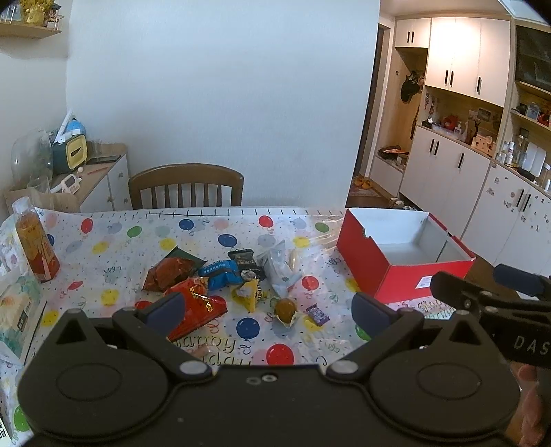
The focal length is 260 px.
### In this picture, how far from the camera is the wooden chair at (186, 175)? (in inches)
About 36.5 inches

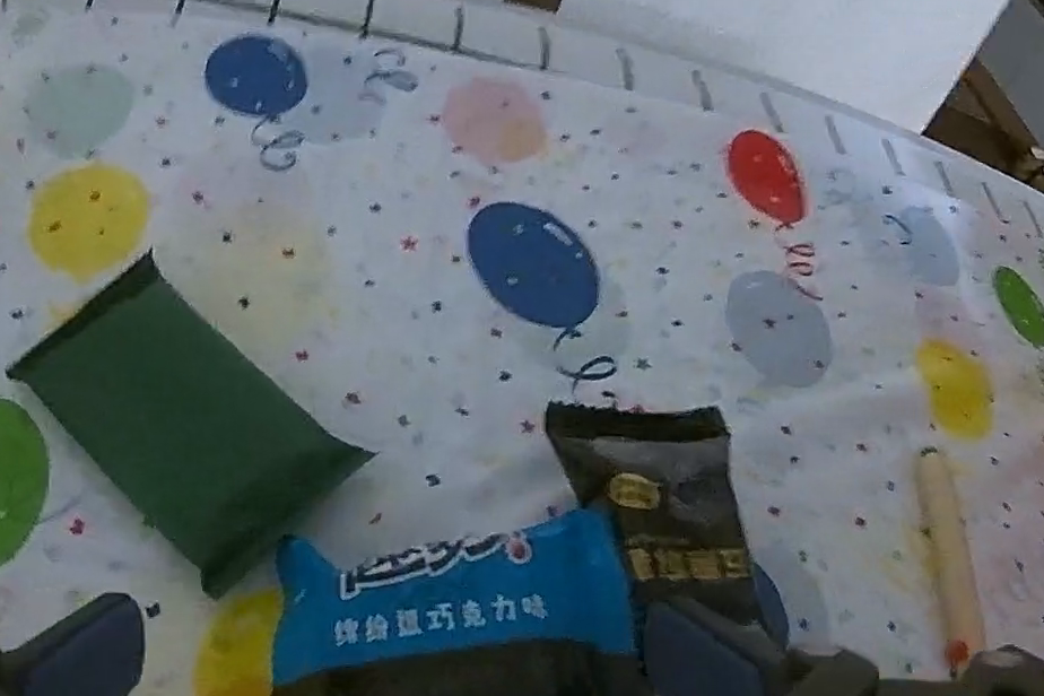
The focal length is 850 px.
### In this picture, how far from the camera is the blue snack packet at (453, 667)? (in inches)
About 6.3 inches

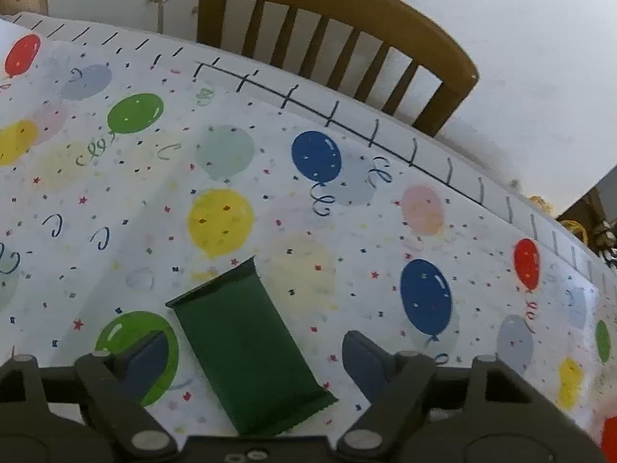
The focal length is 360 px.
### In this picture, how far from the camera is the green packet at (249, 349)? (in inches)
About 6.9 inches

